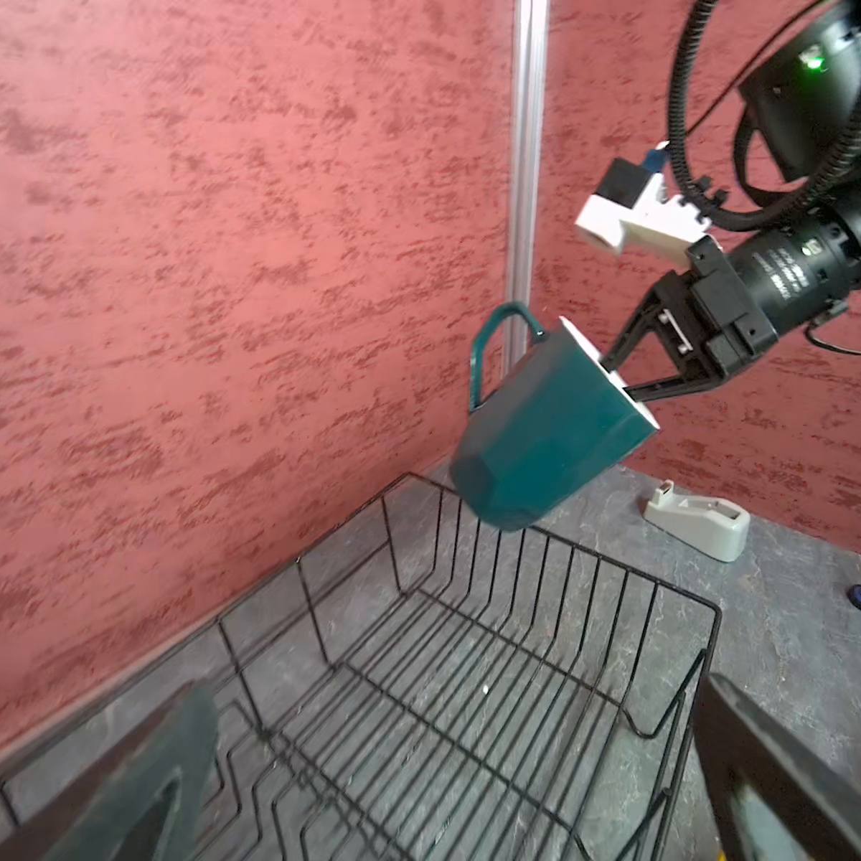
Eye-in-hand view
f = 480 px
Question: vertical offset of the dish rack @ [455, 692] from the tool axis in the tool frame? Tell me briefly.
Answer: Move 32 cm down.

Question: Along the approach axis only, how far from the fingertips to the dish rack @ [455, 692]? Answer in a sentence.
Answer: Depth-wise, along the approach, the dish rack @ [455, 692] lies in front of the fingers by 23 cm.

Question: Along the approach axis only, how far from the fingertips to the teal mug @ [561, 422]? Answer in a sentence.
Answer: Depth-wise, along the approach, the teal mug @ [561, 422] lies in front of the fingers by 17 cm.

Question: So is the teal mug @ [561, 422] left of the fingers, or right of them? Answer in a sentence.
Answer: In the photo, the teal mug @ [561, 422] is found to the right of the gripper.

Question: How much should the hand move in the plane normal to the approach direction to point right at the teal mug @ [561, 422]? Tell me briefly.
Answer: Move 6 cm right and 3 cm down.

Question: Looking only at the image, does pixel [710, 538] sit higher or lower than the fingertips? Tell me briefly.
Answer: In the image, pixel [710, 538] appears higher than the fingertips.

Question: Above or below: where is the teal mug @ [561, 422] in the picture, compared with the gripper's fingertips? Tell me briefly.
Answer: The teal mug @ [561, 422] appears above the gripper's fingertips in the picture.

